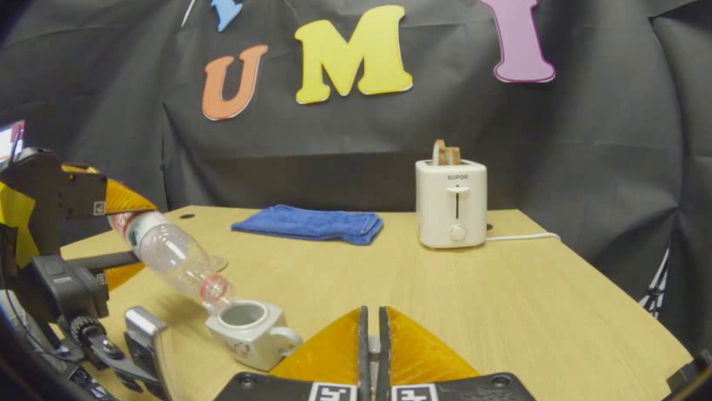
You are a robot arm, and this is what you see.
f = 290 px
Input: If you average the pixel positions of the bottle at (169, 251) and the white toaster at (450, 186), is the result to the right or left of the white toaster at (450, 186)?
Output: left
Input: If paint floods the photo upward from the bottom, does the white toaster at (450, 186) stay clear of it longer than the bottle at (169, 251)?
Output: yes
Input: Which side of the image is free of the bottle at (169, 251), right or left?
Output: right
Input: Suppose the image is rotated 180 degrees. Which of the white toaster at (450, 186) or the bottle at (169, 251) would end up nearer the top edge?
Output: the bottle
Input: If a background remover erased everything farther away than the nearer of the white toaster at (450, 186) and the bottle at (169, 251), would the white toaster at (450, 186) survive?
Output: no
